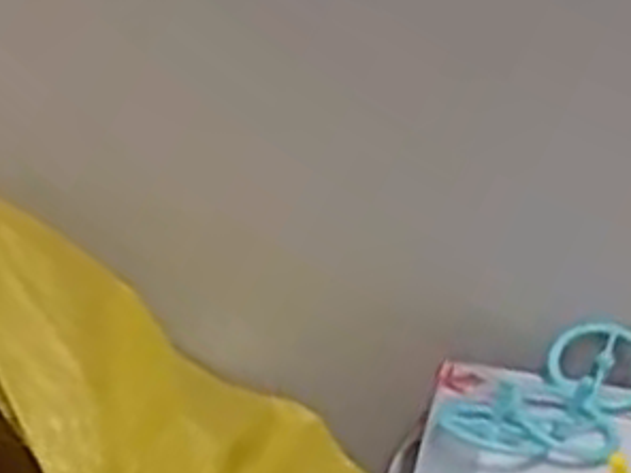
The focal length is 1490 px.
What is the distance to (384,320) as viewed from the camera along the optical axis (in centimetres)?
77.0

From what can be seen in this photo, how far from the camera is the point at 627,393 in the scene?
0.693 meters

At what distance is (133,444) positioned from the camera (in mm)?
608

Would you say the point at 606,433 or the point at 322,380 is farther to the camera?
the point at 322,380

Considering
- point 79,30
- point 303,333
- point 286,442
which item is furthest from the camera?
point 303,333

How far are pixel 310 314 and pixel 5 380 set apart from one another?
26.1 cm

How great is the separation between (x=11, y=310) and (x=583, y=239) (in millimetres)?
236

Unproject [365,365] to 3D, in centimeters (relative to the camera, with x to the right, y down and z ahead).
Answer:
(2.8, 7.1, 81.9)

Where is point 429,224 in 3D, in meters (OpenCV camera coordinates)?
(0.051, -0.005, 0.672)

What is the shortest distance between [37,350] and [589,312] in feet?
0.820

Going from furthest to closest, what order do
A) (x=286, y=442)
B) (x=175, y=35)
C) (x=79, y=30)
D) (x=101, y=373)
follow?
1. (x=286, y=442)
2. (x=101, y=373)
3. (x=79, y=30)
4. (x=175, y=35)

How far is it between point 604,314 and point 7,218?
0.270 meters

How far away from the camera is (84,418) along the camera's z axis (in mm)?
587

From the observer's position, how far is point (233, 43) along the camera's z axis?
37.0cm

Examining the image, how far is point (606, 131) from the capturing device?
1.707 ft

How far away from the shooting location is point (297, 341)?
0.833m

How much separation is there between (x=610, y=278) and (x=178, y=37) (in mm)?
303

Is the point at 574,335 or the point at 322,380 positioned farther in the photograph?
the point at 322,380

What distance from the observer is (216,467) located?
635mm

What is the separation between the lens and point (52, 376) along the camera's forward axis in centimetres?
59.0

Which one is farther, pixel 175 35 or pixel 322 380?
pixel 322 380

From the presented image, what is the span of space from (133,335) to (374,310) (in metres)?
0.148

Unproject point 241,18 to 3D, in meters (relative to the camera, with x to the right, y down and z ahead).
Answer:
(-0.017, -0.052, 0.351)
